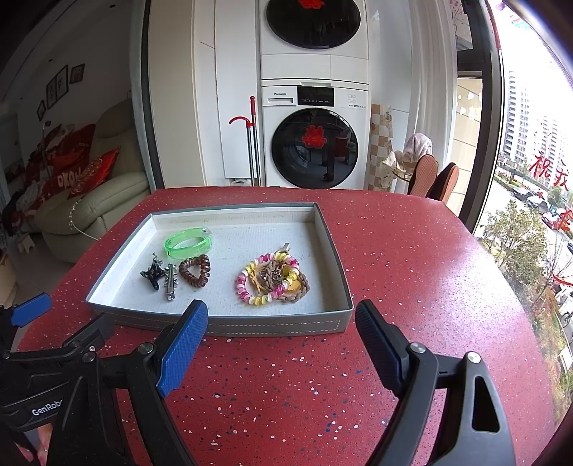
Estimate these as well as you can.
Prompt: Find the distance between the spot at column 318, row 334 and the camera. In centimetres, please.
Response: Around 19.5 cm

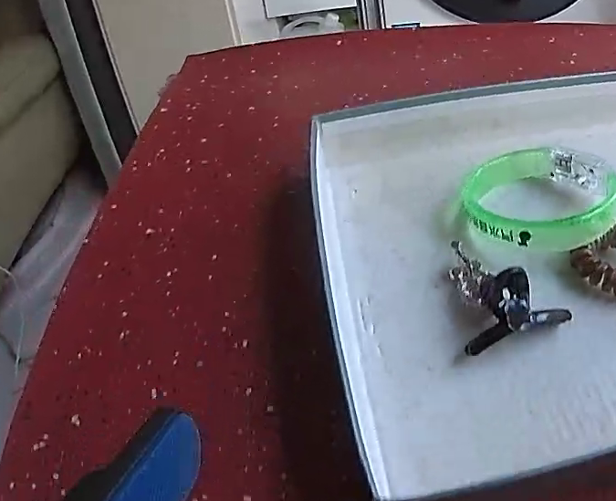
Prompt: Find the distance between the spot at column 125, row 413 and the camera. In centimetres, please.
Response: Around 23.2 cm

